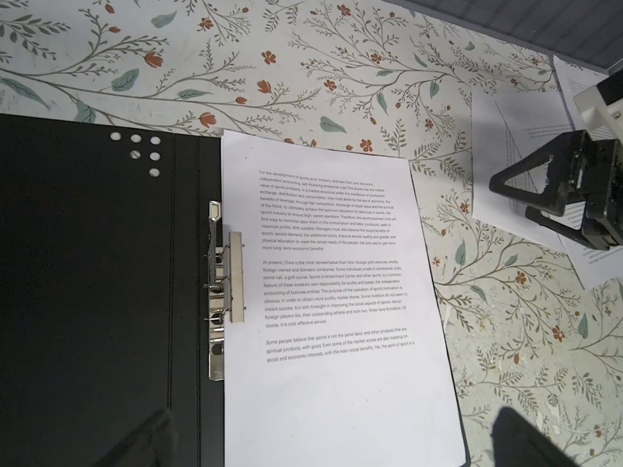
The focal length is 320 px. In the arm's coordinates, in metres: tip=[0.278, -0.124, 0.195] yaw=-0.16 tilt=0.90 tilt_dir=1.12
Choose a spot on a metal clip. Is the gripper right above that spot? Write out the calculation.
Metal clip: pixel (221, 283)
Going straight down, the gripper lands at: (251, 401)
Gap right in the image ~ -0.032 m
Gap up in the image ~ 0.082 m
Image right, in the arm's axes = (cos(yaw), sin(yaw)) = (cos(-0.16), sin(-0.16)) = (0.987, -0.159)
Image up, in the arm's axes = (-sin(yaw), cos(yaw)) = (0.159, 0.987)
Move = gap right * image right + gap up * image up = -0.032 * (0.987, -0.159) + 0.082 * (0.159, 0.987) = (-0.019, 0.086) m
Goal = tip + move = (0.278, -0.124) + (-0.019, 0.086) = (0.259, -0.038) m
Distance to move = sqrt((-0.019)**2 + 0.086**2) = 0.088 m
Lined up (within 0.02 m)? 0.088 >= 0.02, so no
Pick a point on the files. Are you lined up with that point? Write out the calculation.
Files: pixel (345, 353)
Going straight down, the gripper lands at: (251, 401)
Gap right in the image ~ 0.080 m
Gap up in the image ~ 0.034 m
Image right, in the arm's axes = (cos(yaw), sin(yaw)) = (cos(-0.16), sin(-0.16)) = (0.987, -0.159)
Image up, in the arm's axes = (-sin(yaw), cos(yaw)) = (0.159, 0.987)
Move = gap right * image right + gap up * image up = 0.080 * (0.987, -0.159) + 0.034 * (0.159, 0.987) = (0.084, 0.021) m
Goal = tip + move = (0.278, -0.124) + (0.084, 0.021) = (0.362, -0.103) m
Distance to move = sqrt(0.084**2 + 0.021**2) = 0.087 m
Lined up (within 0.02 m)? 0.087 >= 0.02, so no
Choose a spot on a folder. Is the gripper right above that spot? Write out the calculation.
Folder: pixel (21, 303)
Going straight down, the gripper lands at: (251, 401)
Gap right in the image ~ -0.160 m
Gap up in the image ~ 0.060 m
Image right, in the arm's axes = (cos(yaw), sin(yaw)) = (cos(-0.16), sin(-0.16)) = (0.987, -0.159)
Image up, in the arm's axes = (-sin(yaw), cos(yaw)) = (0.159, 0.987)
Move = gap right * image right + gap up * image up = -0.160 * (0.987, -0.159) + 0.060 * (0.159, 0.987) = (-0.148, 0.085) m
Goal = tip + move = (0.278, -0.124) + (-0.148, 0.085) = (0.130, -0.039) m
Distance to move = sqrt((-0.148)**2 + 0.085**2) = 0.171 m
Lined up (within 0.02 m)? 0.171 >= 0.02, so no
